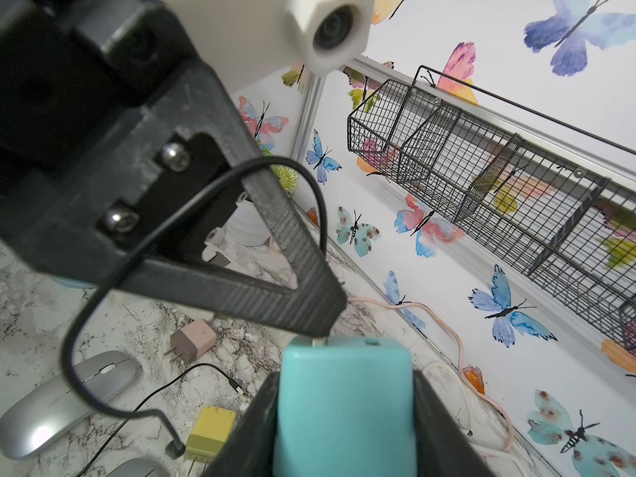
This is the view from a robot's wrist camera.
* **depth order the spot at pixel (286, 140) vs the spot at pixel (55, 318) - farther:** The spot at pixel (286, 140).
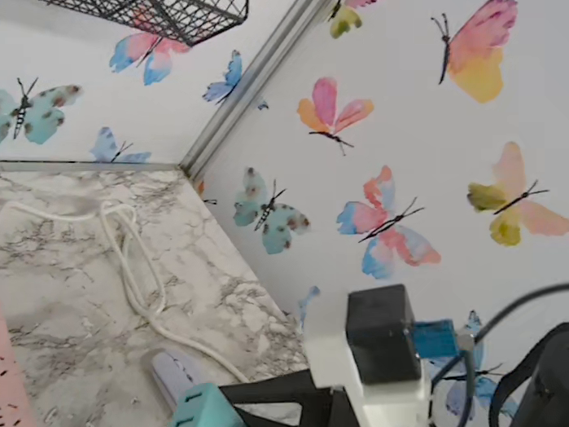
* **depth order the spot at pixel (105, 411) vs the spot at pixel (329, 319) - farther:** The spot at pixel (105, 411).
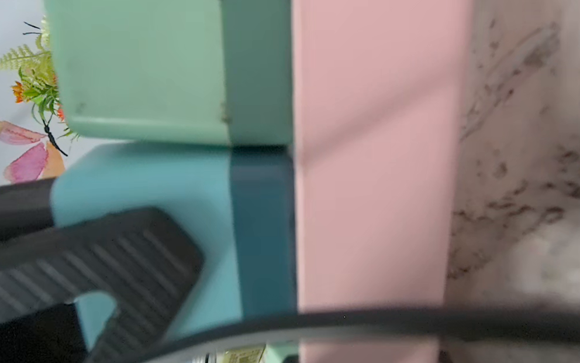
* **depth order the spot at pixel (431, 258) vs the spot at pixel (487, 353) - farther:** The spot at pixel (487, 353).
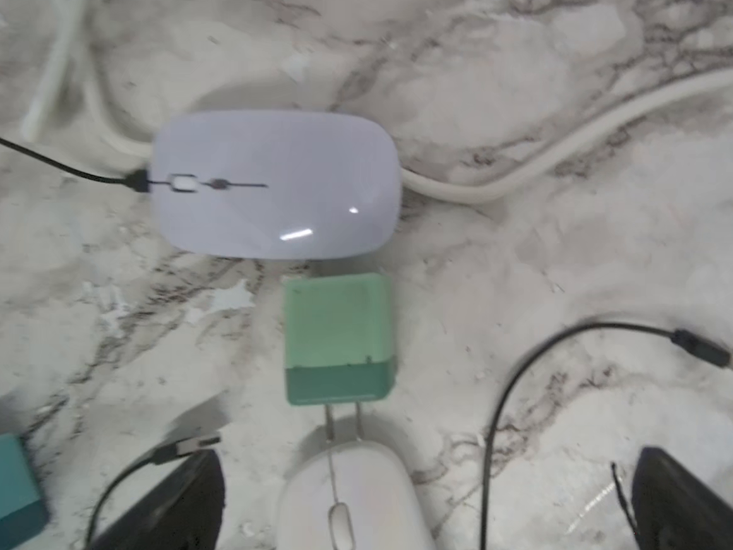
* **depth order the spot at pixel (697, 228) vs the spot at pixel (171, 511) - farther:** The spot at pixel (697, 228).
